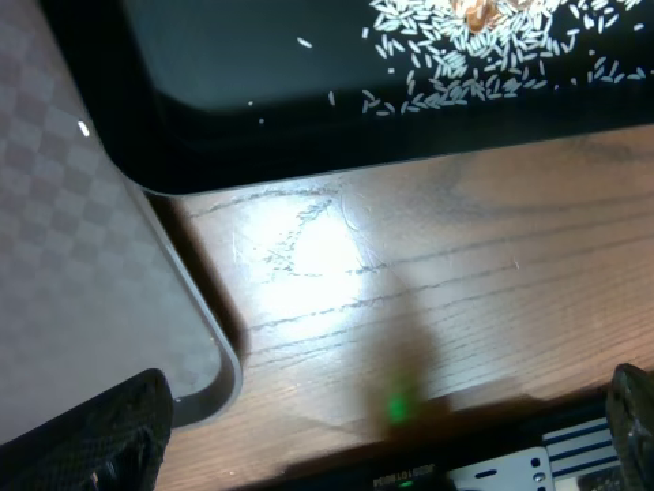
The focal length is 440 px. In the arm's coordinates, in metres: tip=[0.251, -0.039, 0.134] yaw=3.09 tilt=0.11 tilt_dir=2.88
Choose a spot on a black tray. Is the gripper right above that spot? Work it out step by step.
Black tray: pixel (221, 123)
Going straight down, the gripper lands at: (351, 186)
Error right in the image ≈ -0.059 m
Error up in the image ≈ 0.034 m
Image right, in the arm's axes = (cos(yaw), sin(yaw)) = (cos(3.09), sin(3.09)) = (-0.999, 0.052)
Image up, in the arm's axes = (-sin(yaw), cos(yaw)) = (-0.052, -0.999)
Move = error right × image right + error up × image up = -0.059 × (-0.999, 0.052) + 0.034 × (-0.052, -0.999) = (0.057, -0.037) m
New position = tip + move = (0.251, -0.039) + (0.057, -0.037) = (0.308, -0.076) m
Length of the move = √(0.057² + (-0.037)²) = 0.068 m
Lined up (within 0.02 m)? 0.068 ≥ 0.02, so no
